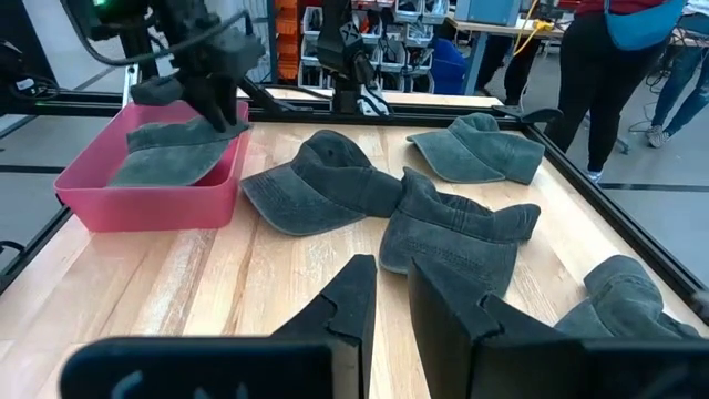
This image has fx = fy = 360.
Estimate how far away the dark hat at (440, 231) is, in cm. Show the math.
True span ≈ 15.1 cm
Endpoints: (391, 217), (515, 253)
Apparent span = √((515 − 391)² + (253 − 217)²) = 129 px
Depth = focal length × true span ÷ apparent span = 360 × 15.1 ÷ 129 = 42.1 cm
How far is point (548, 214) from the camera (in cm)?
51.4
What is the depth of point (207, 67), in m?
0.41
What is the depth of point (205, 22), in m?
0.39
